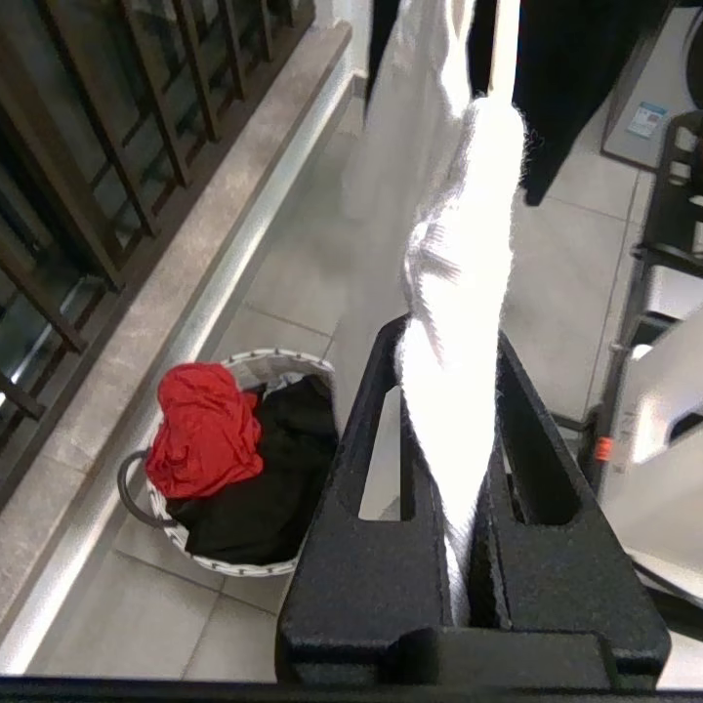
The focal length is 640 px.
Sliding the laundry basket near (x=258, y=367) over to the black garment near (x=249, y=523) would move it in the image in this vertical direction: down.
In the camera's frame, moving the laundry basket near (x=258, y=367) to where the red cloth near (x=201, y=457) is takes 61 mm to the left, 134 mm down and 123 mm back.
